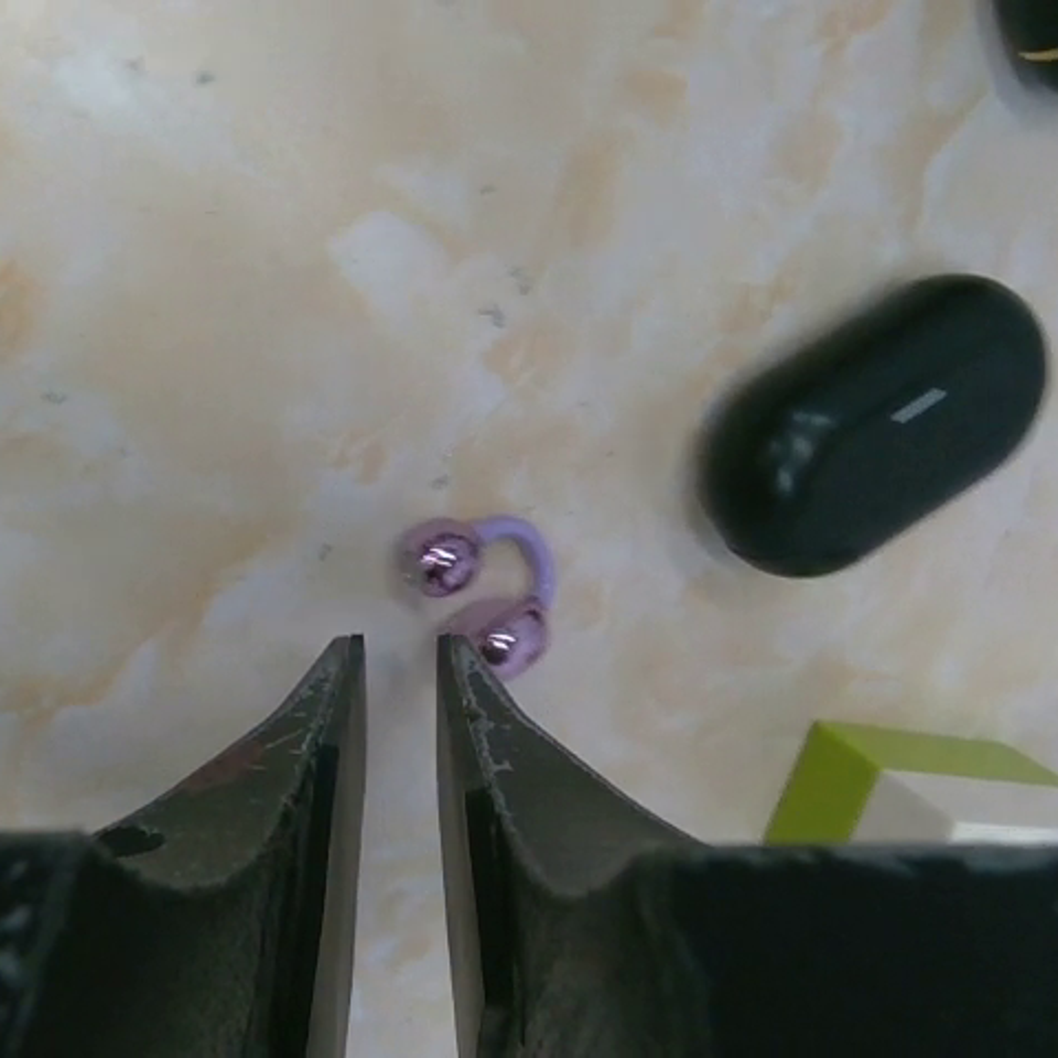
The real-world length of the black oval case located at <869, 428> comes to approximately 66 millimetres.
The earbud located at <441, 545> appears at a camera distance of 159 millimetres.
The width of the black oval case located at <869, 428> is 36 millimetres.
